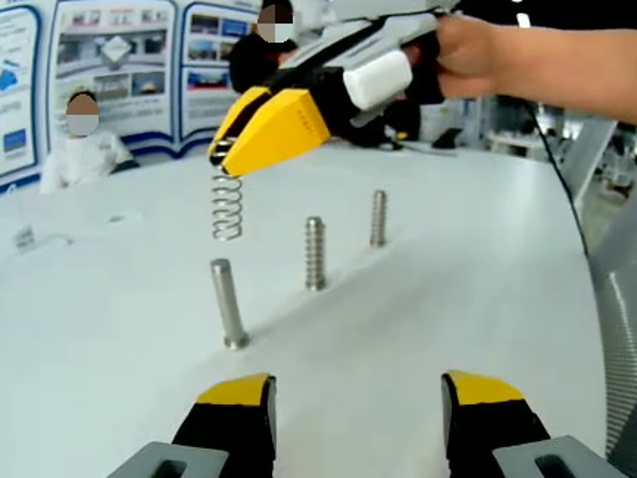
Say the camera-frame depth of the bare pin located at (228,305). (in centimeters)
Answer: 17.2
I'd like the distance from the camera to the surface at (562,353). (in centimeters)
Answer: 15.1
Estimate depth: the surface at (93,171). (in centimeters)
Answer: 134.9
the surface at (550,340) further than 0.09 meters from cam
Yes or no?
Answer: Yes.
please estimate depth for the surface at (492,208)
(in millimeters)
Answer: 456
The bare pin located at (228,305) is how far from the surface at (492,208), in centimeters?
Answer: 45.0
